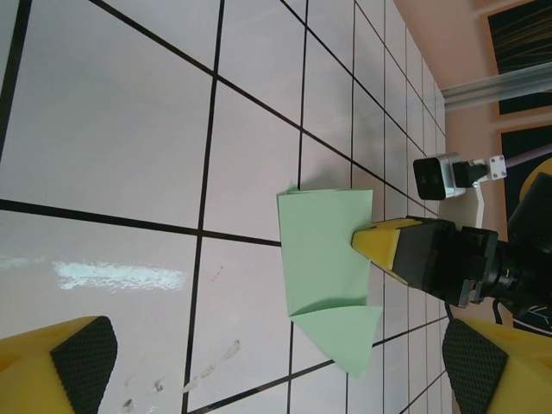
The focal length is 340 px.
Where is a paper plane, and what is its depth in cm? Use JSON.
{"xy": [324, 250], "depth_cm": 28.9}
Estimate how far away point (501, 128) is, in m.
0.76
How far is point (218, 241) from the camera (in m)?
0.21
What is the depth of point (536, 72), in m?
0.70
